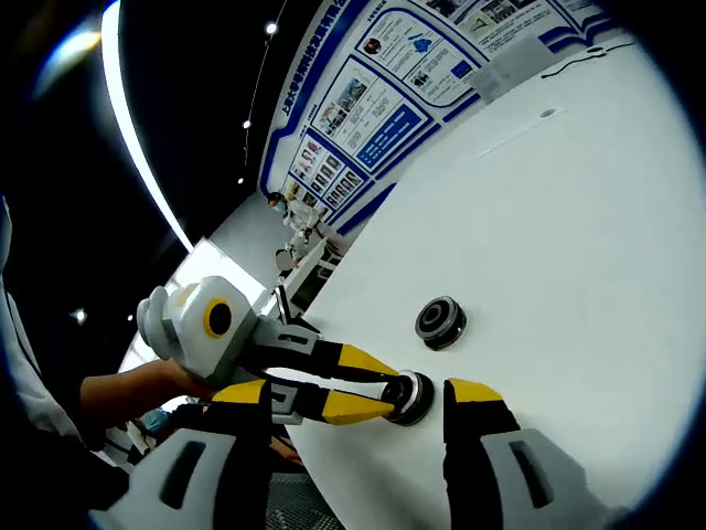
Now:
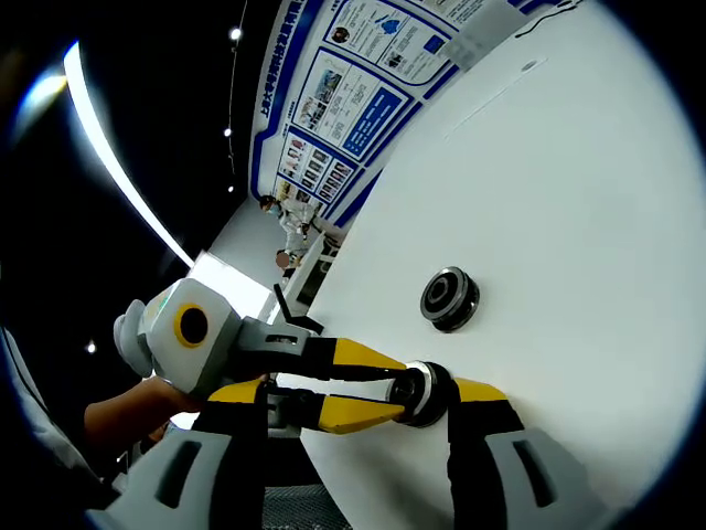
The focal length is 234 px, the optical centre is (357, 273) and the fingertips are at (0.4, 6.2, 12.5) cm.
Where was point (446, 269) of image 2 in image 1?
[440, 298]
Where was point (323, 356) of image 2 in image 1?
[330, 357]
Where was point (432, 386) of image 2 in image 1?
[418, 392]
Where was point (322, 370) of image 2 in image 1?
[327, 369]
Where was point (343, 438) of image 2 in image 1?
[331, 432]
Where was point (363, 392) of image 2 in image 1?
[360, 391]
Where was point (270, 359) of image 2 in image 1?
[281, 355]
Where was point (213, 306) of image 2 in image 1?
[237, 303]
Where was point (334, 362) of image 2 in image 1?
[339, 363]
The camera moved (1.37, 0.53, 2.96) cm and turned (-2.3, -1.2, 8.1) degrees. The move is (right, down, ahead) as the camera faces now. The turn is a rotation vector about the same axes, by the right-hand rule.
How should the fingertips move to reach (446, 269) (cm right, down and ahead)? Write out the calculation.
In image 1: (440, 298)
Lens distortion: small
With the camera's turn undone = (440, 298) rotated by (2.3, 1.2, -8.1) degrees = (447, 276)
Shift in y = 276 - 269 = 7 px, too small to triangulate
Depth by eye ≈ 16.2 cm
Right of the camera ≈ 6.5 cm
Down from the camera ≈ -0.3 cm
From the fingertips = (right, down, depth) - fingertips = (6.5, -0.3, 16.2) - (0.4, 6.2, 12.5) = (6.1, -6.5, 3.7) cm
Is that point where the fingertips would close? no
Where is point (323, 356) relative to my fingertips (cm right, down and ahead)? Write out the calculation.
In image 1: (330, 357)
Lens distortion: small
With the camera's turn undone = (330, 357) rotated by (2.3, 1.2, -8.1) degrees = (347, 349)
Shift in x = 347 - 323 = 24 px
Pixels from centre = 347 - 357 = -10 px
Depth = (focal length * move right - pixels from centre * move ahead) / shift = (234 * 1.37 - (-10) * 2.96) / 24 = (320.58 - (-29.6)) / 24 = 350.18 / 24 = 14.6 cm
Right of the camera ≈ -2.2 cm
Down from the camera ≈ 5.4 cm
From the fingertips = (right, down, depth) - fingertips = (-2.2, 5.4, 14.6) - (0.4, 6.2, 12.5) = (-2.6, -0.8, 2.1) cm
Is that point where the fingertips would close? no
